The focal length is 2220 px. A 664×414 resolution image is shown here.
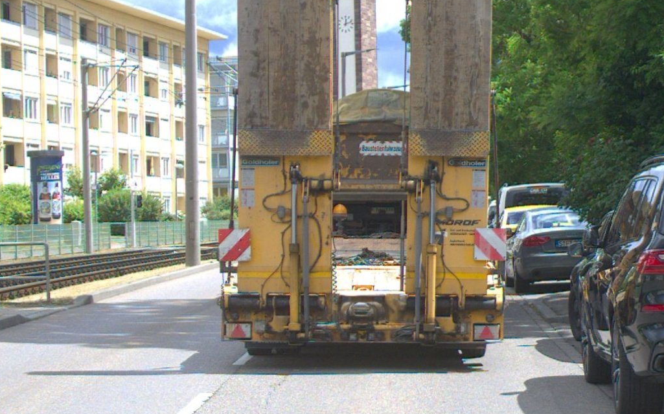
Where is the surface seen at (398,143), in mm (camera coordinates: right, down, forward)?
(917, -866, 30451)

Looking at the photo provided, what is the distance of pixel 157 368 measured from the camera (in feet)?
66.0

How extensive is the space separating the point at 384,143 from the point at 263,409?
14.6 meters

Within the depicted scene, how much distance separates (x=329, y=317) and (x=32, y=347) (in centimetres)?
463

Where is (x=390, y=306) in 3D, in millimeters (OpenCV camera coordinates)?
(519, 877, 19594)

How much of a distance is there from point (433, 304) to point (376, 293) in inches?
23.6

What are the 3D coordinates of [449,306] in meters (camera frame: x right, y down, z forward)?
(1.02, 0.86, 19.20)

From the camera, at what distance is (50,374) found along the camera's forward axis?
62.9 feet

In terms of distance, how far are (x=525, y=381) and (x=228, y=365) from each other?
2.91 meters

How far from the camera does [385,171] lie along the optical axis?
30.5m

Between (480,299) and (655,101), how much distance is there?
34.9 ft

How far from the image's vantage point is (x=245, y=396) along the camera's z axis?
1735 cm

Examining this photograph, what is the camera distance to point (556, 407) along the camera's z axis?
53.9 ft

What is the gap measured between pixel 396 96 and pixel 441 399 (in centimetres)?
1385

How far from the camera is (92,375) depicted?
1939 cm

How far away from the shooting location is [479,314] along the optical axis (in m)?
19.5

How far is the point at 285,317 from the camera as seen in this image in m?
19.6

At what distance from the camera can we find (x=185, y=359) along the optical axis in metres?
21.1
